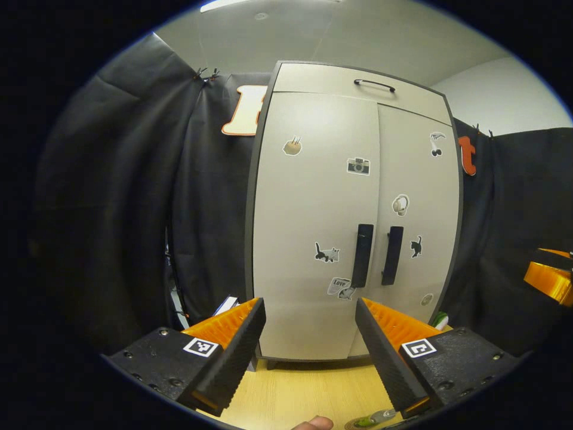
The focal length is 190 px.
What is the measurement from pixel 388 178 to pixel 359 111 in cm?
18.5

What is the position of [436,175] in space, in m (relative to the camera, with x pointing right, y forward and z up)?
(0.347, 0.340, 0.109)

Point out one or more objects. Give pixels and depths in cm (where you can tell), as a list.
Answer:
- beige cabinet [313, 334]: 37.5 cm
- coaster [354, 424]

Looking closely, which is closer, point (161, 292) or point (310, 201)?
point (310, 201)

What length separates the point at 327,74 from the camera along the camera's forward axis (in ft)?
1.16

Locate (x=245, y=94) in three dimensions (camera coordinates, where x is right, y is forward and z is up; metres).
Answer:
(-0.200, 0.663, 0.592)

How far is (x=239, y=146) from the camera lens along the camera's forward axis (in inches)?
27.45

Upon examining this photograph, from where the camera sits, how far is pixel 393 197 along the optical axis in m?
0.35

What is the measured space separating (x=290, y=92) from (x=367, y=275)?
1.617 ft

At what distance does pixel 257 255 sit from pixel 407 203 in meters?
0.34

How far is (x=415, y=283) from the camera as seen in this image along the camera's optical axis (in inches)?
14.05

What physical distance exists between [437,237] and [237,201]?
677 mm

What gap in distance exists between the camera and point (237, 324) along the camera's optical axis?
0.10m

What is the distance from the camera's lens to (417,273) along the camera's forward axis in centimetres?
35.5

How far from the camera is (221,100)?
26.69 inches

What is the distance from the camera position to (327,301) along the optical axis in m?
0.37
